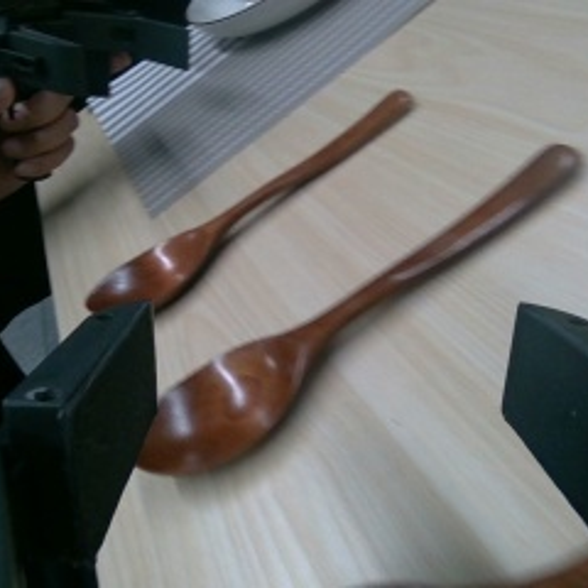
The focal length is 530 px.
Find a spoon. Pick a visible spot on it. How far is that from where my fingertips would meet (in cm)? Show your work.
Where the fingertips would meet: at (320, 324), depth ≈ 11.2 cm
Spoon: at (219, 410), depth ≈ 18.0 cm
Ahead = object depth - fingertip depth = 18.0 - 11.2 = 6.8 cm
Right of the fingertips ≈ -2.9 cm
Down from the fingertips ≈ 3.3 cm
Straight-line distance = sqrt(ahead^2 + right^2 + down^2) = sqrt(6.8^2 + (-2.9)^2 + 3.3^2) = 8.1 cm
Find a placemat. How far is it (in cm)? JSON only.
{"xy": [180, 116], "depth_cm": 40.2}
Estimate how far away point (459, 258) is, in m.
0.19
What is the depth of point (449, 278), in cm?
18.3
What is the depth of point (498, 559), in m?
0.12
